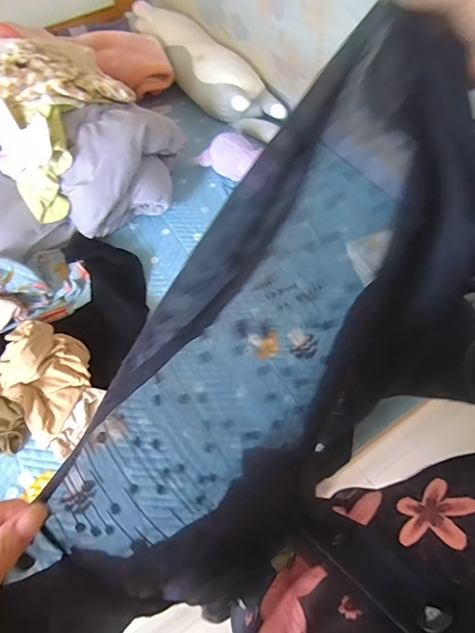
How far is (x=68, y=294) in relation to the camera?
3.409 ft

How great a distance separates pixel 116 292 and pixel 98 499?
0.47 metres

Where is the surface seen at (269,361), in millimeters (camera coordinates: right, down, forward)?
(72, 103, 939)

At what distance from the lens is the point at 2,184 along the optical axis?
3.260 feet

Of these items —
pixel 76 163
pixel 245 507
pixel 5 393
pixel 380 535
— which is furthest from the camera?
pixel 76 163

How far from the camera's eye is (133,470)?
83.4 cm

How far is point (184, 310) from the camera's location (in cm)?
25.6

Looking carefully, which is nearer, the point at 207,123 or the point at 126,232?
the point at 126,232

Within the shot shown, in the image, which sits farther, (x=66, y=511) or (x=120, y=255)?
(x=120, y=255)

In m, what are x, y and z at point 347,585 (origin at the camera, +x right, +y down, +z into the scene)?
(0.057, 0.139, 0.215)

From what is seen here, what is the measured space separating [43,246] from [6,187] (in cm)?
16.5

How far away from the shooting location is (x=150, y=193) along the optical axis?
1.15 m

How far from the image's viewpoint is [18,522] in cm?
24.2

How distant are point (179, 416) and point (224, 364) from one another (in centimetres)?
15.3

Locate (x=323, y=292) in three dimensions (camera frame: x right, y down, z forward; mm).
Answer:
(215, -60, 1018)

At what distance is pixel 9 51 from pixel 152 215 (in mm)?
562

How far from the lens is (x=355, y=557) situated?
0.23 m

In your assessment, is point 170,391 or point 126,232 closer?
point 170,391

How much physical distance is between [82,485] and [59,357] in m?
0.28

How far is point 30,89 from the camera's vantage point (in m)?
0.96

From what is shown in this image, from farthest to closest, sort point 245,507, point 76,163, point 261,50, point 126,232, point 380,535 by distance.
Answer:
point 261,50, point 126,232, point 76,163, point 245,507, point 380,535

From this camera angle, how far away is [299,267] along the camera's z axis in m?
1.07

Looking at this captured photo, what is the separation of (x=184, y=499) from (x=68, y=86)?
0.99 meters
